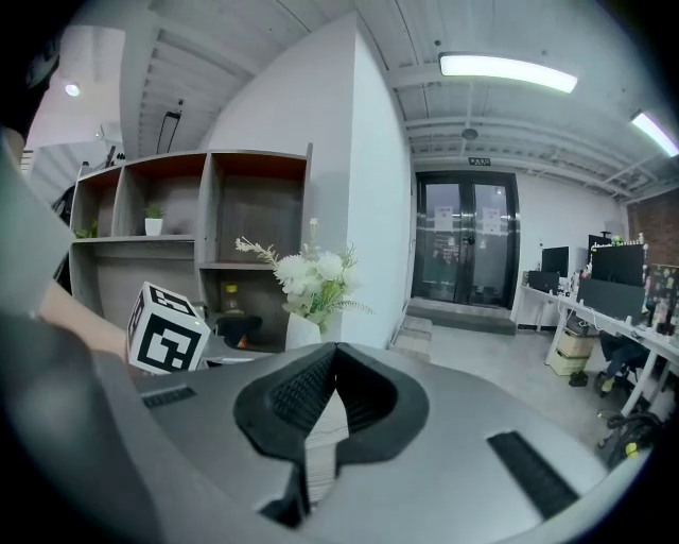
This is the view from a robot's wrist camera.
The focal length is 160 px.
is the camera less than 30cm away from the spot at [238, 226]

No

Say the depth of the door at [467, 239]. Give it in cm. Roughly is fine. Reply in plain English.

The depth of the door at [467, 239] is 233cm.

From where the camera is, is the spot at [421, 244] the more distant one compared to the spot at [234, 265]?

Yes

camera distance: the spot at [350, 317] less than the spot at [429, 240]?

Yes

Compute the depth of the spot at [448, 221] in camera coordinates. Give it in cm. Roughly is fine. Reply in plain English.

The distance between the lens and the spot at [448, 221] is 248cm.

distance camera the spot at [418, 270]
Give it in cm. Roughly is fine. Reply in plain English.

Looking through the camera, the spot at [418, 270] is about 277cm away.

